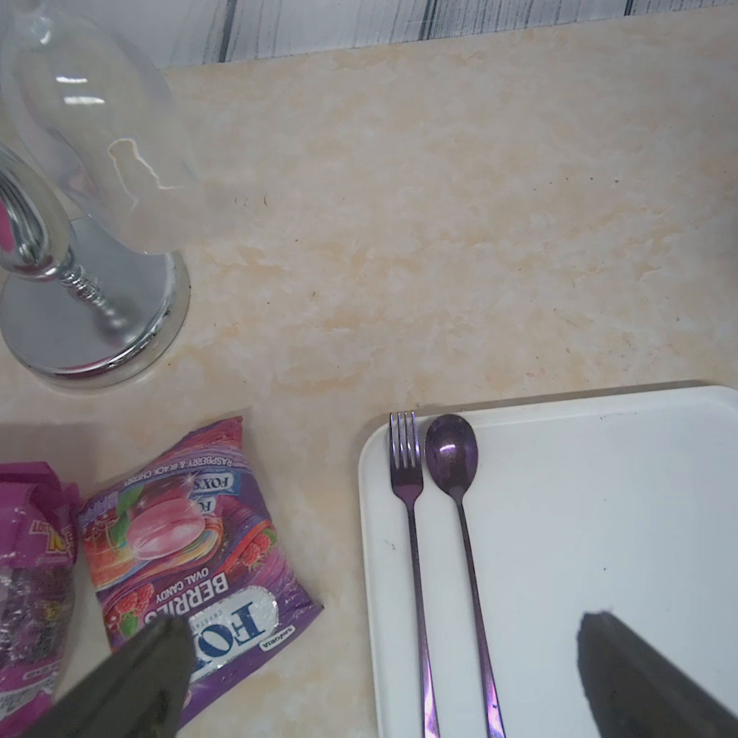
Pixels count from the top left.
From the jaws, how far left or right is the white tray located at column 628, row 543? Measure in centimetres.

18 cm to the right

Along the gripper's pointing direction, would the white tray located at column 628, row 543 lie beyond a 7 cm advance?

yes

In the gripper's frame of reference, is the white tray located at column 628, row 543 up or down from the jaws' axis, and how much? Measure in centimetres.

13 cm down

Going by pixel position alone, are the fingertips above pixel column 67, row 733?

yes

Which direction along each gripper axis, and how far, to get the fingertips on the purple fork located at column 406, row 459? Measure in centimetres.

3 cm to the right; 9 cm down; 18 cm forward

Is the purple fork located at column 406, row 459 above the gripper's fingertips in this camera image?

yes

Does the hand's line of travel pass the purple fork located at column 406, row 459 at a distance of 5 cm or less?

no

